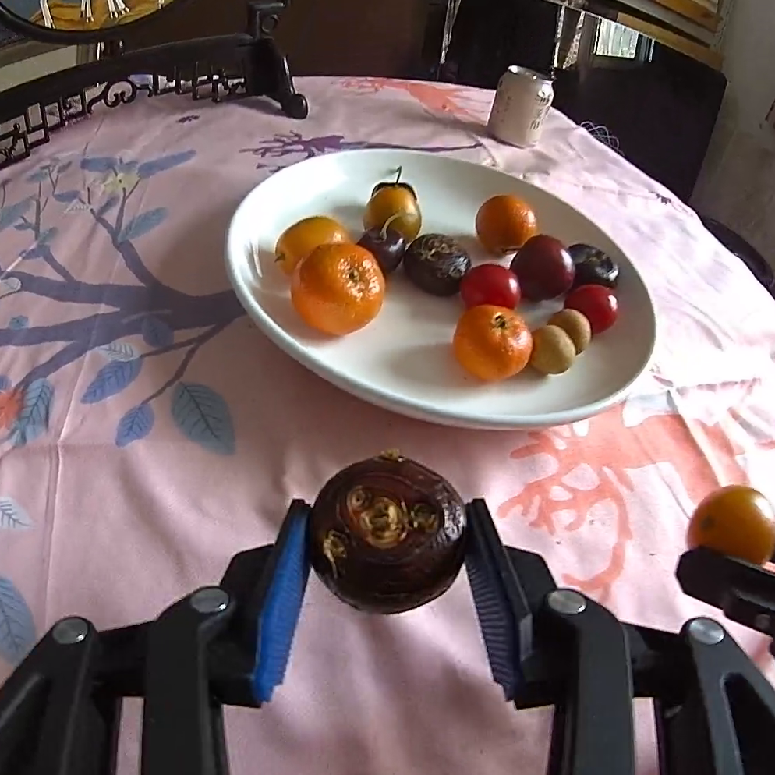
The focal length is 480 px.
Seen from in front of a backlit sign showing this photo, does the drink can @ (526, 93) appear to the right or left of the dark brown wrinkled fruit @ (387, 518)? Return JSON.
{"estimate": "right"}
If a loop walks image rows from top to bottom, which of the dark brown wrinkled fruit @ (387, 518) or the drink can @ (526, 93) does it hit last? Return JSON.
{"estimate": "the dark brown wrinkled fruit"}
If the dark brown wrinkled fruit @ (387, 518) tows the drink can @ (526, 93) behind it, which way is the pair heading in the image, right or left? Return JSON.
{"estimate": "left"}
